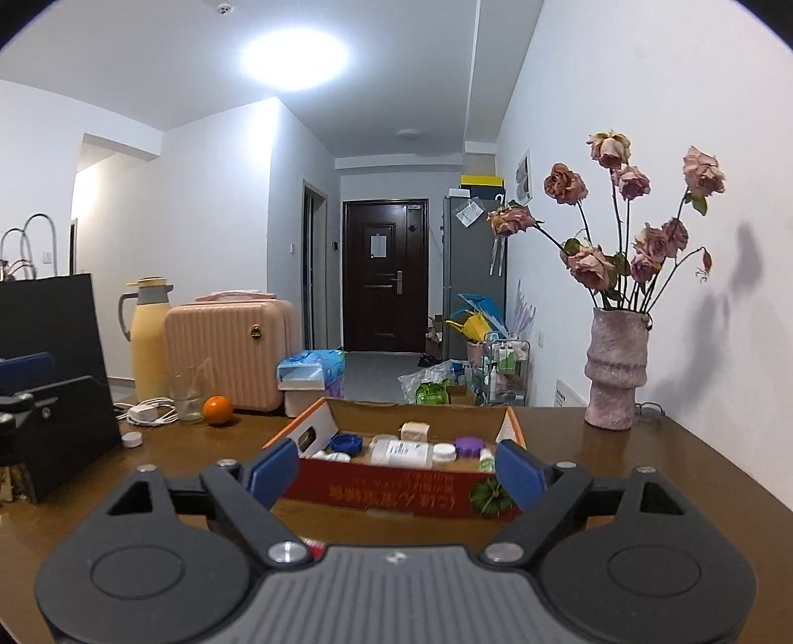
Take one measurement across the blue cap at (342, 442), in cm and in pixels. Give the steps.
Actual size: about 5.5 cm
Edge pixels: (330, 440), (363, 448)
Size in pixels = sqrt((363 - 330)^2 + (448 - 440)^2) = 34 px
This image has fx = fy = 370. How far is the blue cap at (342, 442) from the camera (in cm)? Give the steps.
Distance from the camera = focal length * actual size / size in pixels = 370 * 5.5 / 34 = 59.9 cm
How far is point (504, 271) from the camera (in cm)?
305.6
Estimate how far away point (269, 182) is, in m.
2.648
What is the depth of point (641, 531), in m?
0.054
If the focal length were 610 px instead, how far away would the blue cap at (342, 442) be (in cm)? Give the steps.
Distance from the camera = focal length * actual size / size in pixels = 610 * 5.5 / 34 = 98.7 cm
